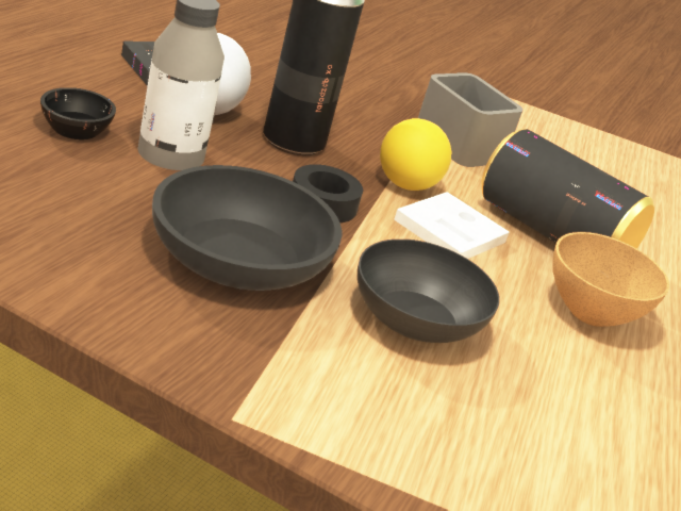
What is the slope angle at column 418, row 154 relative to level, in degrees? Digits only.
64
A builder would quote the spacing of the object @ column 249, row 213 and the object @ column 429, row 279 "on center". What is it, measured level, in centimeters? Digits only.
12.5
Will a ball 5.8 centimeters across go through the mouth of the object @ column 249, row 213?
yes
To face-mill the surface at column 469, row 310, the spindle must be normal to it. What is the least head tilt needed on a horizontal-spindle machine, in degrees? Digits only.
47
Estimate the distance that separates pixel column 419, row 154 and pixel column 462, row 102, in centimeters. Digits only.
10.9
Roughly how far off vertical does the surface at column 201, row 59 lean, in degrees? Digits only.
27
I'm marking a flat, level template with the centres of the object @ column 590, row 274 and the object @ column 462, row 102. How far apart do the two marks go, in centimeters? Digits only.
24.8
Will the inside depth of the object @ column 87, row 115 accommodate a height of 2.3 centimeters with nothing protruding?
no
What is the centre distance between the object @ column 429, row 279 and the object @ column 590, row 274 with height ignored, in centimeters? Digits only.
14.2
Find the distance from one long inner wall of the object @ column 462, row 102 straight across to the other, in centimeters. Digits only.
4.7
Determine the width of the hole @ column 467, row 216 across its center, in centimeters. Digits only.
1.4
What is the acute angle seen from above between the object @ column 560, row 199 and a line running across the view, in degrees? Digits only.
42
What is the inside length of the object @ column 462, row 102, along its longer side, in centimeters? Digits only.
6.6
